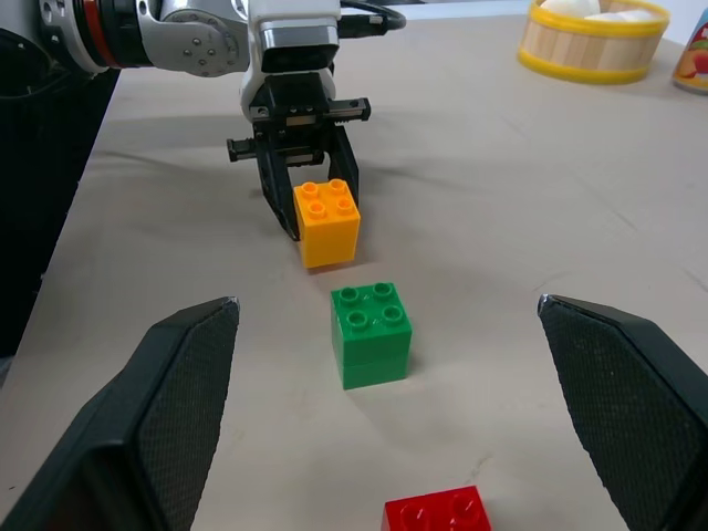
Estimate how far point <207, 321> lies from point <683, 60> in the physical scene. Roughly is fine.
67 centimetres

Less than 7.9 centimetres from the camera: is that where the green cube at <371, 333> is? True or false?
false

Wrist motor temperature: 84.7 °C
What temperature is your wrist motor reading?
84.7 °C

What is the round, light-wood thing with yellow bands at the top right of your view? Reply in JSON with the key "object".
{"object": "basket"}

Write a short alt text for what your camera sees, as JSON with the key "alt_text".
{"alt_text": "Toy building blocks on a pale tabletop, with a robot arm's gripper at one of them and two dark gripper fingers in the foreground."}

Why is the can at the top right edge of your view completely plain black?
It isn't; it has a colourful label.

